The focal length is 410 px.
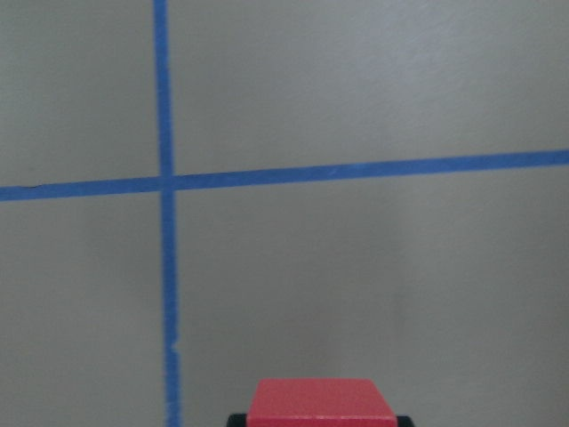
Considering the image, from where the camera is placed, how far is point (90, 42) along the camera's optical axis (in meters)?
0.29

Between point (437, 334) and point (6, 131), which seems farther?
point (6, 131)

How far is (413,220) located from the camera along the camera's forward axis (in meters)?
0.25

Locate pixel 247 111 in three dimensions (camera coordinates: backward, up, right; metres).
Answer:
(-0.273, 0.067, -0.025)

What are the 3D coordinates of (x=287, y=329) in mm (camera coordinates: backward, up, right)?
(-251, -72, 2)

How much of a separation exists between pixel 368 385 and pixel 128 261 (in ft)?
0.56

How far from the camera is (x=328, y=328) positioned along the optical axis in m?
0.25

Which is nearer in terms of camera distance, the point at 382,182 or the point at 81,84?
the point at 382,182

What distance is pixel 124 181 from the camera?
273 mm

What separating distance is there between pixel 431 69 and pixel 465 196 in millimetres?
85

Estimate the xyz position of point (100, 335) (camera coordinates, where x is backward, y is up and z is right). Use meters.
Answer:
(-0.260, -0.079, -0.117)

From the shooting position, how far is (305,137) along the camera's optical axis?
26.7cm

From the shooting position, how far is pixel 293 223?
0.26 m

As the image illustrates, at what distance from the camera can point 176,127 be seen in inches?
10.82

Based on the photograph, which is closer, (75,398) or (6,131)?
(75,398)

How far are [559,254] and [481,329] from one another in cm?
6.5

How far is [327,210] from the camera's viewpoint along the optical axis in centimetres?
25.9

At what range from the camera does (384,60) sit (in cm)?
26.9

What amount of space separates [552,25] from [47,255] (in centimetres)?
36.1

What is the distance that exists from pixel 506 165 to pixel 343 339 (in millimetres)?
147

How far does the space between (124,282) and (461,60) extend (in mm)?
260
